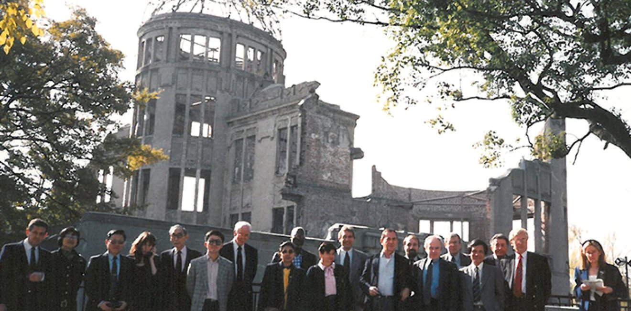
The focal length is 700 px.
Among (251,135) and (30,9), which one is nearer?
(30,9)

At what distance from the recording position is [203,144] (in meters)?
39.8

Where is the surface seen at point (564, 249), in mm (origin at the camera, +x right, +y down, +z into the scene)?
(13111, 4925, 36875)

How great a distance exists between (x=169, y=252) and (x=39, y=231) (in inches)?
63.3

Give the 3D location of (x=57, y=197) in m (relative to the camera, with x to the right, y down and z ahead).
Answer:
(-8.92, 1.46, 24.16)

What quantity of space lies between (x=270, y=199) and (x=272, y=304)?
27288 mm

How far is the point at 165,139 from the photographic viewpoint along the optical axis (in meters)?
39.8

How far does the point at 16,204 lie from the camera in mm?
23016

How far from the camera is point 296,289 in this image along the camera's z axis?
28.3 ft

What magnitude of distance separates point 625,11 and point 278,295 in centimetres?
896

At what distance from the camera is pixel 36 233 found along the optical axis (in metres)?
8.48

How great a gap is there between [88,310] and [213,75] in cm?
3296

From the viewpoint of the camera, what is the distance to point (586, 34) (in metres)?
14.3

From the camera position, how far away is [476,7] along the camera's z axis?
14.4 meters

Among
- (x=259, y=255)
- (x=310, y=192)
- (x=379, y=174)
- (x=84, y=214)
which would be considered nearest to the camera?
(x=84, y=214)

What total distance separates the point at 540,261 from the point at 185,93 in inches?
1321

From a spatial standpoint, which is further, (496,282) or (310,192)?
(310,192)

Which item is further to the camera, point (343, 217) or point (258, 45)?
point (258, 45)

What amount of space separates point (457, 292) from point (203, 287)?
10.2 feet

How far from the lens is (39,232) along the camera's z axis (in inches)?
335

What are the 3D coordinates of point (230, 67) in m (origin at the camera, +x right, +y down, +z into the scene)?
(-5.00, -5.14, 41.00)

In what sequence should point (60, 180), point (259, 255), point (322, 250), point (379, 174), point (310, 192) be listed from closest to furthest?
point (322, 250) → point (259, 255) → point (60, 180) → point (310, 192) → point (379, 174)

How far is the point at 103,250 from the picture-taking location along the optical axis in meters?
12.5
